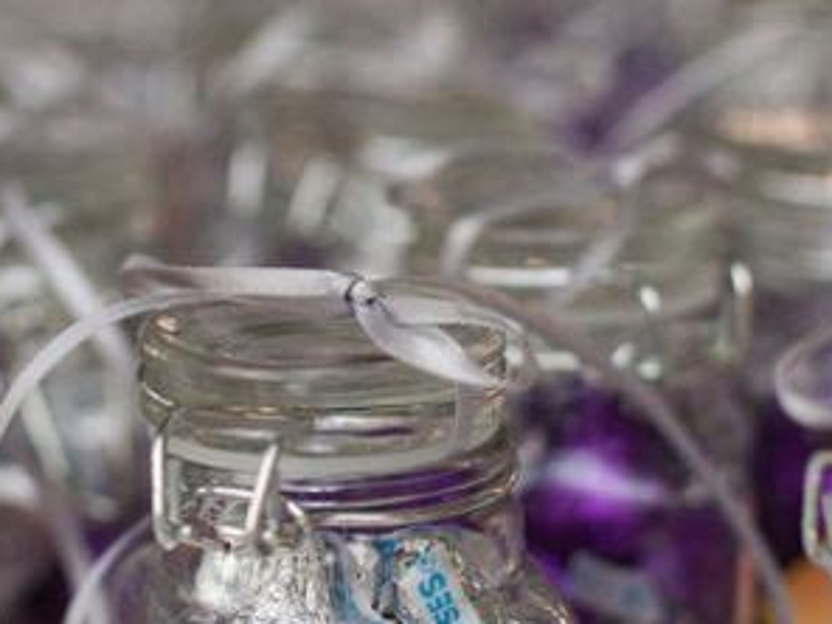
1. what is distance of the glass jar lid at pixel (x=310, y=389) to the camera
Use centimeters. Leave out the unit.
38.7
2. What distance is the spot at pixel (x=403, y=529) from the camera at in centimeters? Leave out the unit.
38.7
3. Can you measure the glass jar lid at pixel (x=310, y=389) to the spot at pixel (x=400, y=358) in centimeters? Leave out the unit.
1.1
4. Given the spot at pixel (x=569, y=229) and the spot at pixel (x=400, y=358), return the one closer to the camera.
spot at pixel (x=400, y=358)
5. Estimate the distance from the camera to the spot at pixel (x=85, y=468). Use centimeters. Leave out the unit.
48.9
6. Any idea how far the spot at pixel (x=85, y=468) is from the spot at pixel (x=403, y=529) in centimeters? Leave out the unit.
10.9
